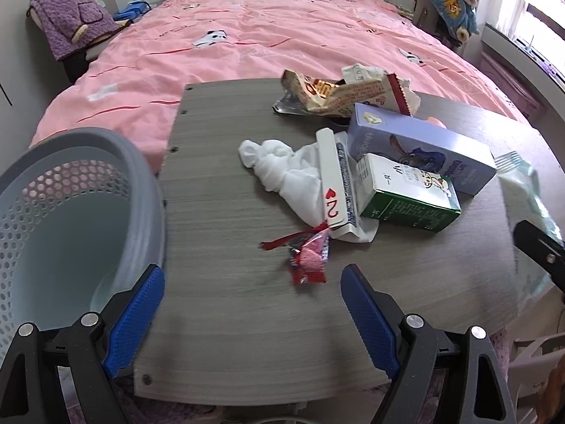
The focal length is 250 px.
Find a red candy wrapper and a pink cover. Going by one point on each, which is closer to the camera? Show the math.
Red candy wrapper: at (308, 255), depth: about 13.3 cm
Pink cover: at (251, 36), depth: about 53.6 cm
Comparison: 13.3 < 53.6
Closer to the camera: red candy wrapper
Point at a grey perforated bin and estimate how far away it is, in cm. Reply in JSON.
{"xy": [48, 223], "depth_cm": 25.2}
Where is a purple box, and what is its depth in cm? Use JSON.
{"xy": [414, 145], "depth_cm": 16.0}
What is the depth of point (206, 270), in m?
0.153
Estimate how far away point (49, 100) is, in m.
1.059
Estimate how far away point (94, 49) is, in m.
0.934
